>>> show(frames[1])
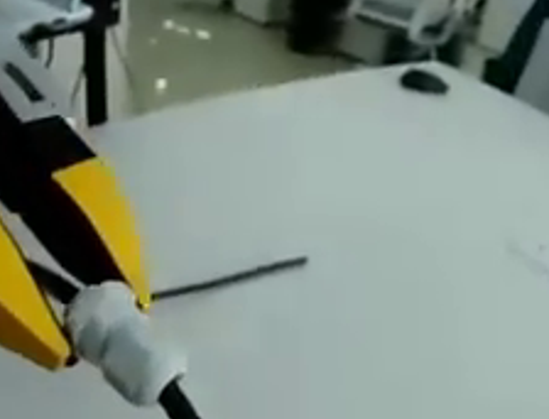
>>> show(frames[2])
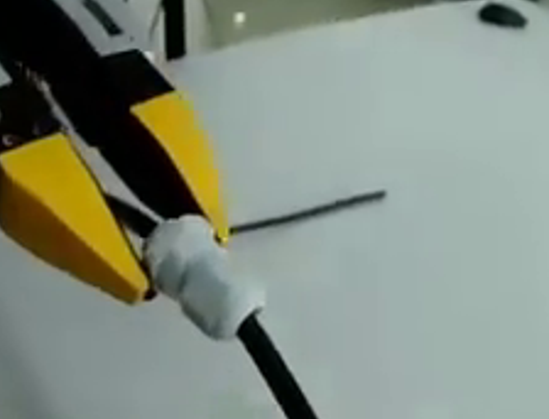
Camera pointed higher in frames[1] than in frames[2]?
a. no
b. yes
b
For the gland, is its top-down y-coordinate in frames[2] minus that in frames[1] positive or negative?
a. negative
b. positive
a
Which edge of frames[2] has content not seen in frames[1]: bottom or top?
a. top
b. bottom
b
